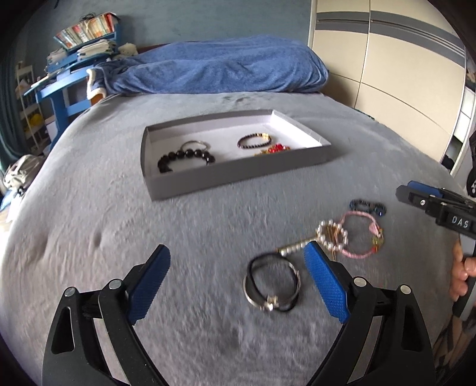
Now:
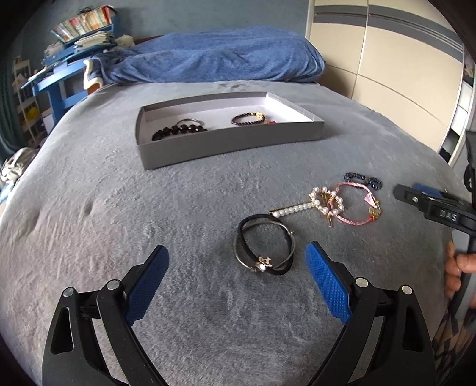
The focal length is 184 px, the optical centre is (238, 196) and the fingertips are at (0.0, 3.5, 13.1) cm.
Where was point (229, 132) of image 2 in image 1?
[236, 164]
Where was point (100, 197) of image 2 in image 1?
[108, 229]
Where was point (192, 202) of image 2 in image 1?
[201, 239]
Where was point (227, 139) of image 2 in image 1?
[234, 170]
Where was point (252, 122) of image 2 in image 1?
[258, 145]
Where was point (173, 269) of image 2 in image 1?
[187, 308]
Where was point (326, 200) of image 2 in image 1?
[332, 233]
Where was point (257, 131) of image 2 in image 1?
[264, 160]
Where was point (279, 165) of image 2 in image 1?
[286, 196]
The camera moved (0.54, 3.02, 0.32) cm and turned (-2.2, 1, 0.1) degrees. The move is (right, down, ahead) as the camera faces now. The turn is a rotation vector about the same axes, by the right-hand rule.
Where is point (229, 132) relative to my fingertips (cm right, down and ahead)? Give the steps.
Match in image 1: (236, 164)
Lens distortion: too large to triangulate
Depth by eye ≈ 21.5 cm
Right of the camera ≈ -1.0 cm
Down from the camera ≈ -7.8 cm
From the fingertips = (right, down, depth) − fingertips = (-1.0, -7.8, 21.5) − (0.0, 3.5, 13.1) = (-1.0, -11.3, 8.4) cm
Would closing now pinch that exact spot? no
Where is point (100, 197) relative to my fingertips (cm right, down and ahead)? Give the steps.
Match in image 1: (108, 229)
Lens distortion: too large to triangulate
Depth by eye ≈ 16.6 cm
Right of the camera ≈ -15.7 cm
Down from the camera ≈ 0.2 cm
From the fingertips = (right, down, depth) − fingertips = (-15.7, 0.2, 16.6) − (0.0, 3.5, 13.1) = (-15.7, -3.3, 3.5) cm
Would closing now pinch that exact spot? no
